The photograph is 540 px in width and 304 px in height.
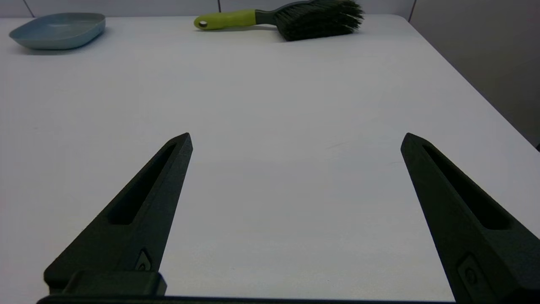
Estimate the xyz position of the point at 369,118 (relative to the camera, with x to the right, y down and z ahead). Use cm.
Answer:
(16.1, -5.6, 34.8)

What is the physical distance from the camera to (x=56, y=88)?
0.43 m

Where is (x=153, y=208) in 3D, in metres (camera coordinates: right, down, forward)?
(-0.029, 0.015, 0.086)

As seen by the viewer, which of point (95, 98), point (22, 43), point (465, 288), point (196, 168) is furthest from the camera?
point (22, 43)

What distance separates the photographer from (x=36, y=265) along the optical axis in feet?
0.71

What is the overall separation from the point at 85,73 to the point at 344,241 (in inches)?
19.01

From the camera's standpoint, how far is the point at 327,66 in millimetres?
449

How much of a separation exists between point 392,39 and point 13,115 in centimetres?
68.2

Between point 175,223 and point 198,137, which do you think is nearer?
point 175,223

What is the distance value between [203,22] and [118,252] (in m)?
0.60

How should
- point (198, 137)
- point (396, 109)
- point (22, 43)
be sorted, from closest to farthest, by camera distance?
point (198, 137), point (396, 109), point (22, 43)

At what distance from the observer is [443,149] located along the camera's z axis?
0.30 metres

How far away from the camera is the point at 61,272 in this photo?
0.06 meters

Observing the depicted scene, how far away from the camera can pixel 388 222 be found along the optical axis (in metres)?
0.24

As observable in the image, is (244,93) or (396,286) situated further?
(244,93)

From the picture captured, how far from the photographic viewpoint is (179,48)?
0.51 meters

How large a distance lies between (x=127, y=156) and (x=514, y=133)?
0.47 metres

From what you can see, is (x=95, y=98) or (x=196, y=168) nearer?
(x=196, y=168)

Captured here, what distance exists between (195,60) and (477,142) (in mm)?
434

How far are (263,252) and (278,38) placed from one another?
1.484 feet

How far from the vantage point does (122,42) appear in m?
0.55

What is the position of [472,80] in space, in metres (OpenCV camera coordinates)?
(0.616, -0.220, 0.695)

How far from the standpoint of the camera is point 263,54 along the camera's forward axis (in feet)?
1.59
